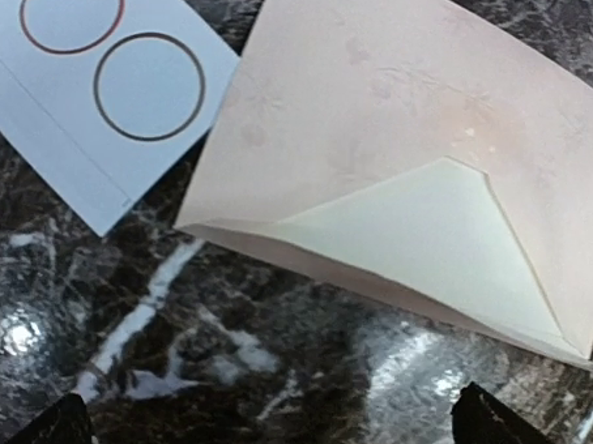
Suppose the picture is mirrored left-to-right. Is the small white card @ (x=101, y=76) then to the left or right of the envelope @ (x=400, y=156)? Right.
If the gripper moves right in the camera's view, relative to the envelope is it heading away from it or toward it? Toward it.
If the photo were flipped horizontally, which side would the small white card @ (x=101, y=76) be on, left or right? Right.
